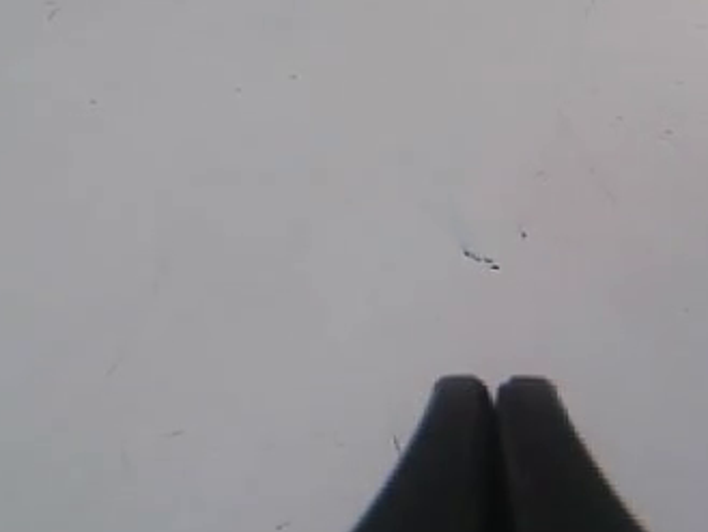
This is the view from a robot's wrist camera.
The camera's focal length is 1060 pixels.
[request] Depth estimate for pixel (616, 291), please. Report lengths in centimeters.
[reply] Around 31.6 centimeters.
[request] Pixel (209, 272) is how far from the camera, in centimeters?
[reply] Depth: 35.3 centimeters.
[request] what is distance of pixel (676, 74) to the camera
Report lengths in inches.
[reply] Its depth is about 15.1 inches.
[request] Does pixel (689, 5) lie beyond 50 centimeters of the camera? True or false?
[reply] false
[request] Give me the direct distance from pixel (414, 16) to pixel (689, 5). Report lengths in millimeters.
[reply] ~114 millimeters
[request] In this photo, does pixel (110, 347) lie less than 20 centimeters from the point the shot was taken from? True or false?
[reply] false
